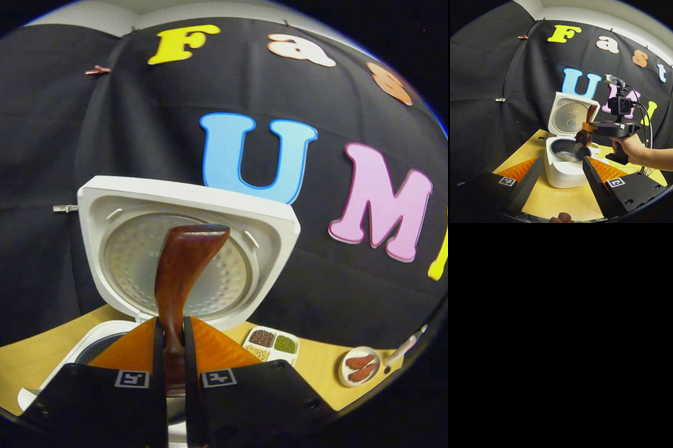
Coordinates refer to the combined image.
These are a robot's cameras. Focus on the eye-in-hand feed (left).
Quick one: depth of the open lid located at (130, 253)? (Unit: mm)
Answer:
205 mm or so.
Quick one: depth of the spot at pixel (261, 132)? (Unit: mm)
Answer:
514 mm or so.
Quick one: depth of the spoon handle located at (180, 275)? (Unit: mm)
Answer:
96 mm or so.
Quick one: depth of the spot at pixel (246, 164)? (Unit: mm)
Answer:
534 mm or so.
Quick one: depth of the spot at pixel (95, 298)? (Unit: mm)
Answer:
662 mm or so.
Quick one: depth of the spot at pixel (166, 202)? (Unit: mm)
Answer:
164 mm or so.
